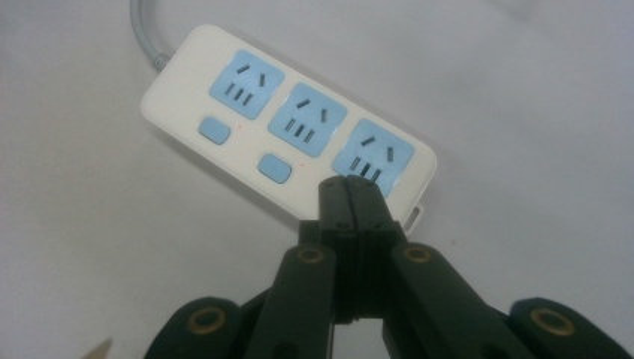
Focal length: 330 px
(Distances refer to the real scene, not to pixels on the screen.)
> how far pixel (24, 320) from pixel (455, 20)
It's about 337 millimetres.
> how far pixel (419, 256) from pixel (99, 190)
It's about 218 millimetres.
> how far pixel (628, 199) from pixel (395, 129)
It's about 146 millimetres.
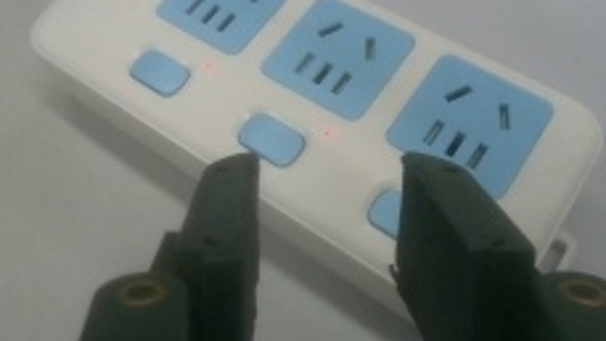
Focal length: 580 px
> how far pixel (332, 223) from pixel (355, 196)
It's about 9 millimetres.
> how far pixel (477, 289) from pixel (437, 51)
It's about 106 millimetres.
> how far pixel (464, 337) from pixel (580, 154)
It's about 93 millimetres.
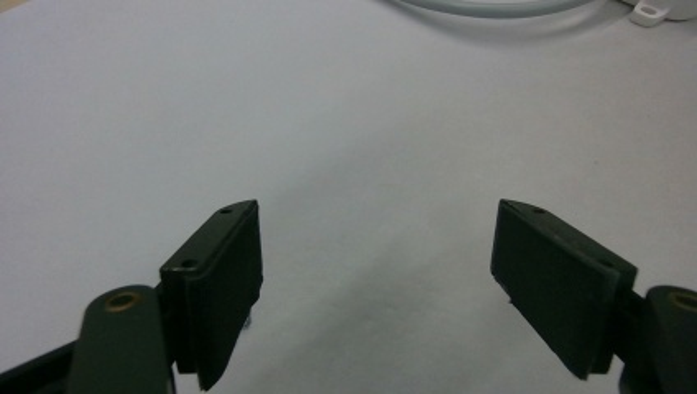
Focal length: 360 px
> how far pixel (124, 138) from pixel (433, 265)
It's about 172 millimetres.
> how far pixel (498, 18) from pixel (641, 68)
It's about 73 millimetres.
> how far pixel (33, 43) from pixel (651, 187)
It's about 371 millimetres.
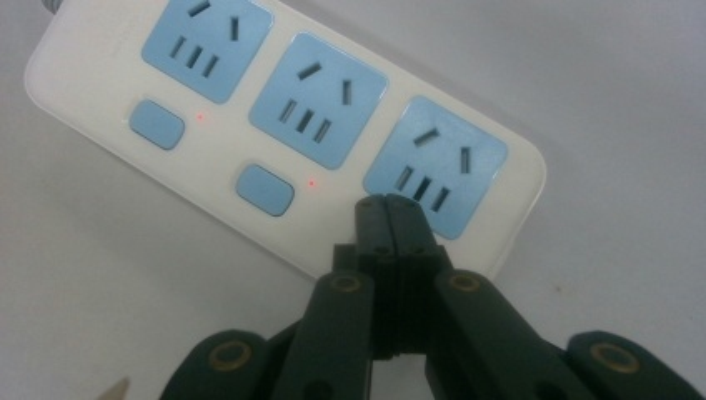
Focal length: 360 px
> how far pixel (352, 277) from pixel (551, 75)
It's about 119 millimetres.
> how far pixel (182, 44) from pixel (182, 357)
It's about 118 millimetres.
> how far pixel (603, 25) from pixel (502, 272)
It's about 102 millimetres.
